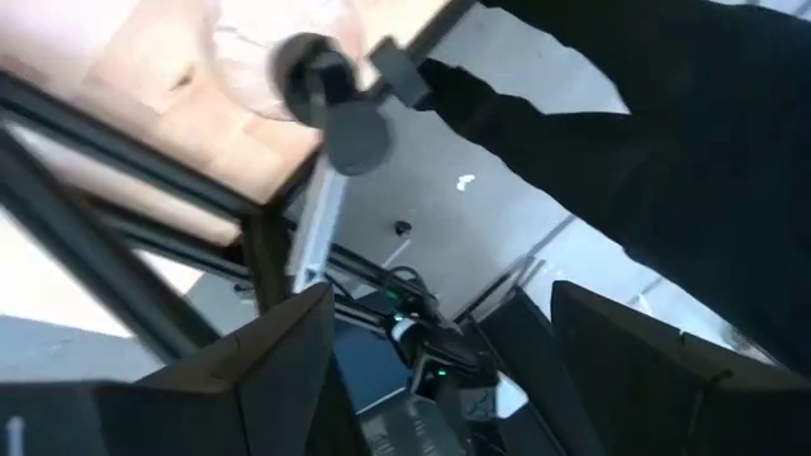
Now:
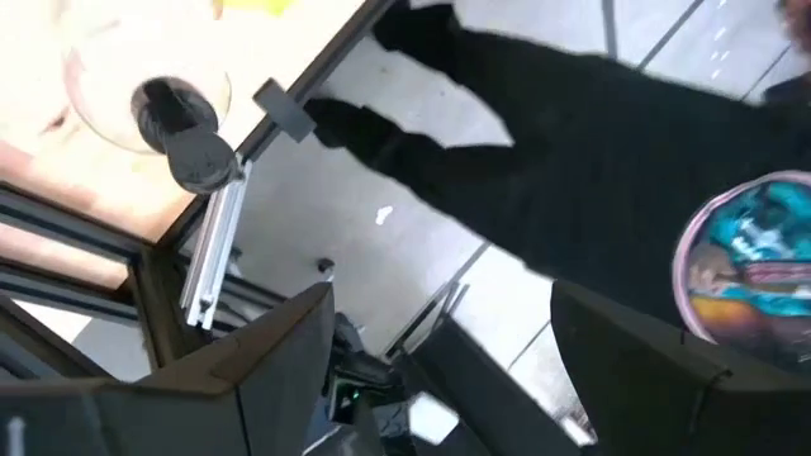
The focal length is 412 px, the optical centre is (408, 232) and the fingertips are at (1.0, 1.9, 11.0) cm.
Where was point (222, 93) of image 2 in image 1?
[356, 51]
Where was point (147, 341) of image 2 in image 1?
[258, 303]
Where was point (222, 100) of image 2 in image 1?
[354, 61]
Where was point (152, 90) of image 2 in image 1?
[294, 49]
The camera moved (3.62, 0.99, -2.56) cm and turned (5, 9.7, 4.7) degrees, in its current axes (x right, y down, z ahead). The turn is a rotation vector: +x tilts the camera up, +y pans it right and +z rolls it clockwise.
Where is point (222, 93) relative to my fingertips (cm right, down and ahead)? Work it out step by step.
Match in image 1: (356, 51)
Lens distortion: small
Corrected for the turn = (356, 51) rotated by (-5, -9.7, -4.7) degrees = (272, 94)
Parallax in x = 272 - 222 = 50 px
Pixels from centre = 272 - 408 = -136 px
Depth = (focal length × move right - pixels from centre × move ahead) / parallax = (412 × 3.62 - (-136) × (-2.56)) / 50 = (1491.44 - 348.16) / 50 = 1143.28 / 50 = 22.9 cm
Right of the camera ≈ -10.4 cm
Down from the camera ≈ -7.8 cm
Offset = (right, down, depth) - fingertips = (-10.4, -7.8, 22.9) - (1.0, 1.9, 11.0) = (-11.4, -9.7, 11.9) cm
Between the fingers? no
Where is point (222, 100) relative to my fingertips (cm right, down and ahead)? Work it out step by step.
Match in image 1: (354, 61)
Lens distortion: small
Corrected for the turn = (354, 61) rotated by (-5, -9.7, -4.7) degrees = (271, 104)
Parallax in x = 271 - 222 = 49 px
Pixels from centre = 271 - 408 = -137 px
Depth = (focal length × move right - pixels from centre × move ahead) / parallax = (412 × 3.62 - (-137) × (-2.56)) / 49 = (1491.44 - 350.72) / 49 = 1140.72 / 49 = 23.3 cm
Right of the camera = (x - centre x) × depth / focal length = (222 - 408) × 23.3 / 412 = -10.5 cm
Down from the camera = (y - centre y) × depth / focal length = (100 - 232) × 23.3 / 412 = -7.5 cm
Offset = (right, down, depth) - fingertips = (-10.5, -7.5, 23.3) - (1.0, 1.9, 11.0) = (-11.5, -9.4, 12.3) cm
Between the fingers? no
